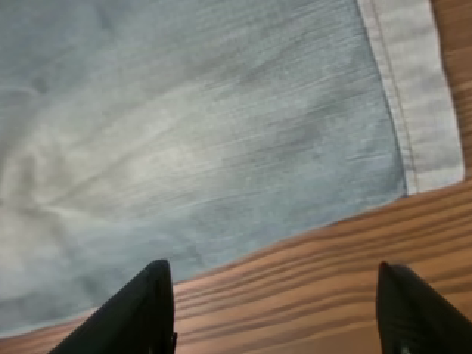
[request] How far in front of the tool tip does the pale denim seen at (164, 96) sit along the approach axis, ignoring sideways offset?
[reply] I'd say 18.4 cm.
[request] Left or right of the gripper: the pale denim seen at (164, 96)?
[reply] Should be left.
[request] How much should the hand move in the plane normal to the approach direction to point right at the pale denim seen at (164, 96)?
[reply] Go 7.2 cm left and 3.9 cm down.
